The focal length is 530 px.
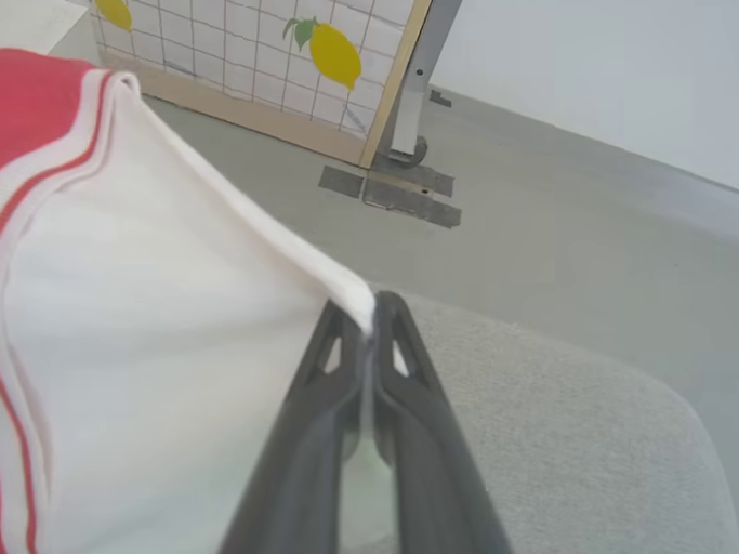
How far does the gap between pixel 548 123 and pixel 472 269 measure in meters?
0.34

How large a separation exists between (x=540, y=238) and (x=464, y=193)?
158 millimetres

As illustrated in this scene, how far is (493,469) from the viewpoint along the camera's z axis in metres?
0.35

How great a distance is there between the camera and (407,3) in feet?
2.21

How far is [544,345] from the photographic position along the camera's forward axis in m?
0.44

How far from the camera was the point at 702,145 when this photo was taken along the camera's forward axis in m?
0.98

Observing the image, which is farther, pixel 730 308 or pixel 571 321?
pixel 730 308

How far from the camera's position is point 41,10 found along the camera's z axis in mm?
744

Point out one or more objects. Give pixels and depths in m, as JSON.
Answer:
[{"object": "plain white panel", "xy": [683, 29], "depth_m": 0.814}]

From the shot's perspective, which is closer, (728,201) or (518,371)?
(518,371)

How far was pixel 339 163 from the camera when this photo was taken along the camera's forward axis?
0.94 metres

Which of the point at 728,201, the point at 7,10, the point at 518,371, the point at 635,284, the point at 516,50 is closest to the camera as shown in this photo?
the point at 518,371

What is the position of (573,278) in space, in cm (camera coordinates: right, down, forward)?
(35.9, 0.2, 95.1)

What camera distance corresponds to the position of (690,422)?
436 mm

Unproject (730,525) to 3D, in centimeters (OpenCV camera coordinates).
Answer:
(25.8, 17.7, 39.1)

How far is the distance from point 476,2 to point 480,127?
0.887ft

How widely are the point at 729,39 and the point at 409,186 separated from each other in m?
0.54

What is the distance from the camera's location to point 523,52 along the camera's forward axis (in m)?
0.90
